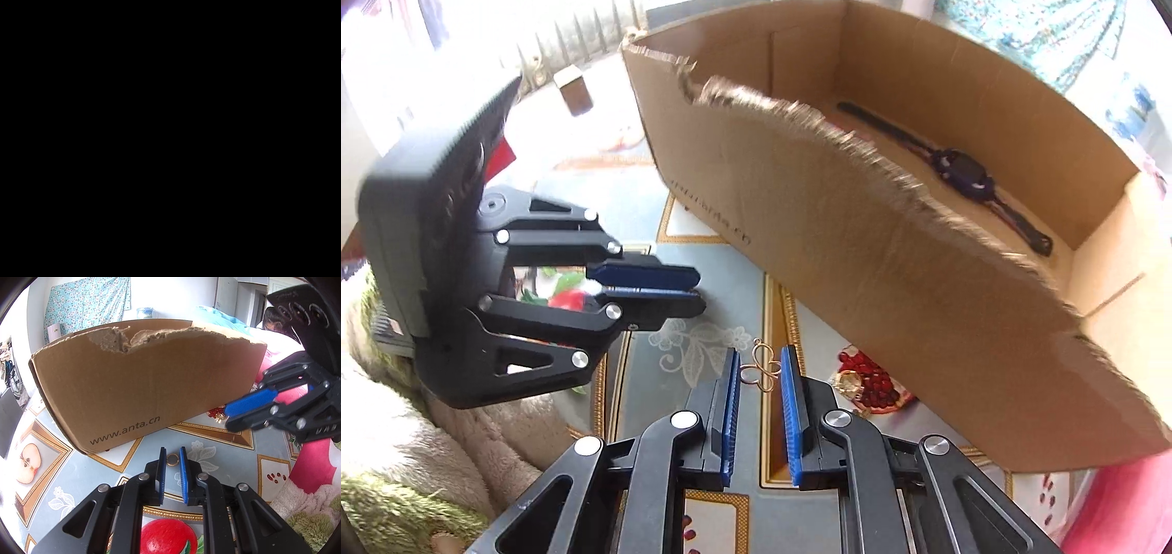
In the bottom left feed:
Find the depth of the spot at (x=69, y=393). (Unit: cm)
7.0
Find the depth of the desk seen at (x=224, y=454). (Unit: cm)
13.8
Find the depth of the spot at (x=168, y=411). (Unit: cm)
14.0
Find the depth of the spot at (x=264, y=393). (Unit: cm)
10.3
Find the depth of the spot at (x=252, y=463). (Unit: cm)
12.8
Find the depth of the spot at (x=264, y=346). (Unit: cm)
15.1
